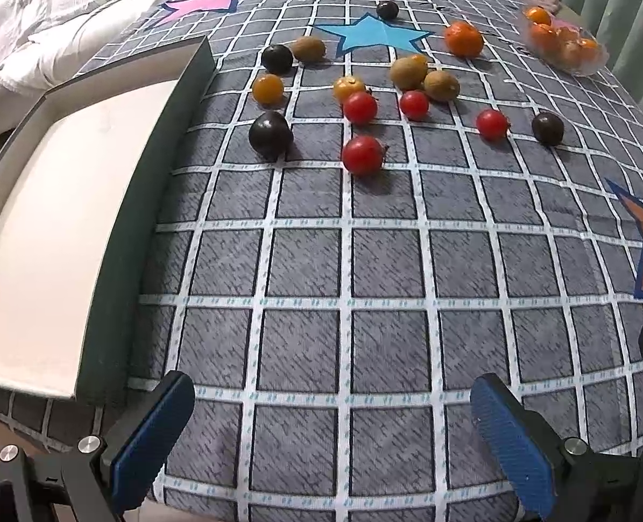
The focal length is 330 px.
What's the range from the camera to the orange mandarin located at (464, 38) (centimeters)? The orange mandarin located at (464, 38) sits about 23.8 cm away.
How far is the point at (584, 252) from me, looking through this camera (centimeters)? About 15.2 cm from the camera.
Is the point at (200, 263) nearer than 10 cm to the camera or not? no
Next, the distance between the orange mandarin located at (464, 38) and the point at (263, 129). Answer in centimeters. Approximately 21.9 cm.
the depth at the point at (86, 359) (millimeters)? Approximately 101 mm.
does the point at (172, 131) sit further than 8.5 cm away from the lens yes
